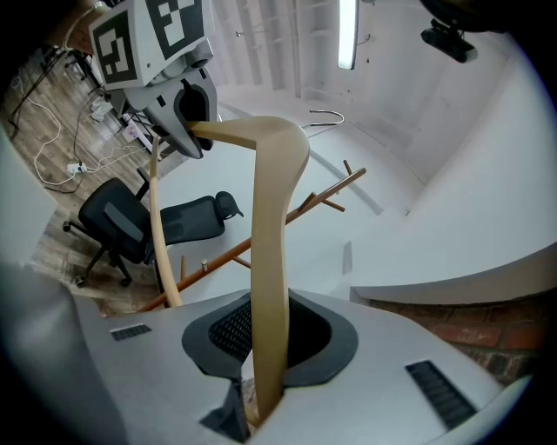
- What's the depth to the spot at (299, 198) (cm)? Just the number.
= 116.8
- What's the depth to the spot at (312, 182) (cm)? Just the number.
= 122.6
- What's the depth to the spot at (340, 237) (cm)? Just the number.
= 97.7
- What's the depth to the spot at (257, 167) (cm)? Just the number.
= 10.2
